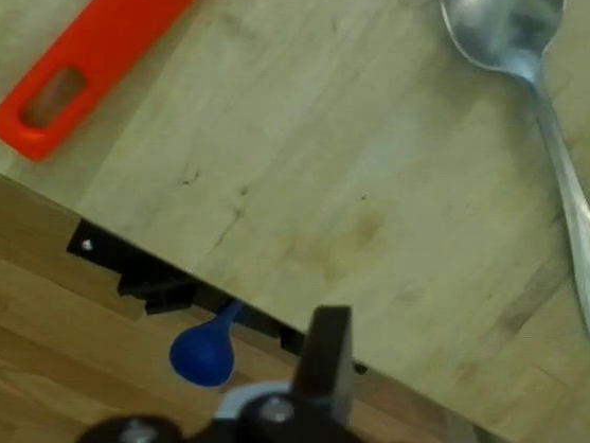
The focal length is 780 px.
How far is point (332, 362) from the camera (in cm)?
13.1
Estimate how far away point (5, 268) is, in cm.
121.6
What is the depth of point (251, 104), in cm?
26.4
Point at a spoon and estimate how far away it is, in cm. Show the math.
Position in the image: (199, 350)
Endpoints: (177, 336), (231, 345)
Size in the image = sqrt((231 - 177)^2 + (345 - 336)^2) = 55 px
Physical size ≈ 6.8 cm
Distance from the camera = focal length * physical size / size in the image = 780 * 6.8 / 55 = 96.4 cm
